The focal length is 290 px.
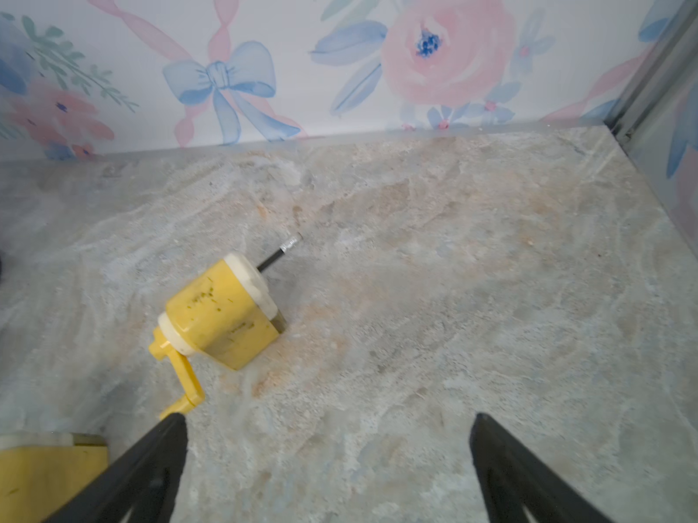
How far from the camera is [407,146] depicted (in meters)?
0.377

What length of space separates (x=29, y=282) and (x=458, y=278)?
0.463 m

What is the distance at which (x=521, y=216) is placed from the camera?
1.022 feet

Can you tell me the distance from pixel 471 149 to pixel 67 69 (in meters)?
0.516

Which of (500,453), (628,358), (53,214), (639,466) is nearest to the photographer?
(500,453)

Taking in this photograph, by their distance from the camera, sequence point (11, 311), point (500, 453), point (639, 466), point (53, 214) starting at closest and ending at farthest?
point (500, 453)
point (639, 466)
point (11, 311)
point (53, 214)

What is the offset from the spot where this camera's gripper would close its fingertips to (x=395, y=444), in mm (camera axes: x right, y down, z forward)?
(39, 75, 123)

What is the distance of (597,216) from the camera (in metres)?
0.305

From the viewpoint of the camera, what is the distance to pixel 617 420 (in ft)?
0.718

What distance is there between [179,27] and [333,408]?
411 mm

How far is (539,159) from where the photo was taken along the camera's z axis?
0.350 meters

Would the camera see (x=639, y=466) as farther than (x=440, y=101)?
No

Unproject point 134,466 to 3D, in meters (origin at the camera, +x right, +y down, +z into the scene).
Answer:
(-0.053, 0.047, 0.069)

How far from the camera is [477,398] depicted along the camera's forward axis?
23.1 cm

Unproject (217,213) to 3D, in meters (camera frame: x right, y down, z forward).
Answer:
(-0.158, -0.054, 0.343)

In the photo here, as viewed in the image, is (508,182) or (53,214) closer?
(508,182)

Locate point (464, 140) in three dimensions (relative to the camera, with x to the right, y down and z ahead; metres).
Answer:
(0.143, -0.141, 0.375)

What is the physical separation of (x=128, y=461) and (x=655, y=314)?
35.7 centimetres

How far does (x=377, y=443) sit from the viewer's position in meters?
0.219

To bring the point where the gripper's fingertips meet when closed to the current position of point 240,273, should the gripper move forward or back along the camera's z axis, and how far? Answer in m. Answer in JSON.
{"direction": "forward", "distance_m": 0.102}

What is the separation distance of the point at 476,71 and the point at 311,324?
337 millimetres

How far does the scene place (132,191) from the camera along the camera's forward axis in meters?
0.371

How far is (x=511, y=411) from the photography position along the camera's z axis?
0.739 feet

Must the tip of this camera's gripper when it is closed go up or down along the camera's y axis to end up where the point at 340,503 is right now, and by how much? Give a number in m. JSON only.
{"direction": "down", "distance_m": 0.105}

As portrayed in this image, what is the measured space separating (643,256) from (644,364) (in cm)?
9.8

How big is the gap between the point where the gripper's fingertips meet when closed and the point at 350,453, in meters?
0.147
